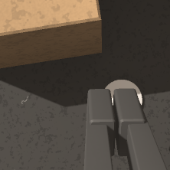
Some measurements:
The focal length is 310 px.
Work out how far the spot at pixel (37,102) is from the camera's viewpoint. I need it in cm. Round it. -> 16 cm.
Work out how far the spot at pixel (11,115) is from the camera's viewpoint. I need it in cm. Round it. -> 16 cm.
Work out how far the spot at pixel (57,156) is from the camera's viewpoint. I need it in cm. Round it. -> 16 cm.
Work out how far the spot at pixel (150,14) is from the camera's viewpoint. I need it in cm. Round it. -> 16 cm.
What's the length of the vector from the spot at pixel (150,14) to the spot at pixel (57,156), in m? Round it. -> 0.09 m.
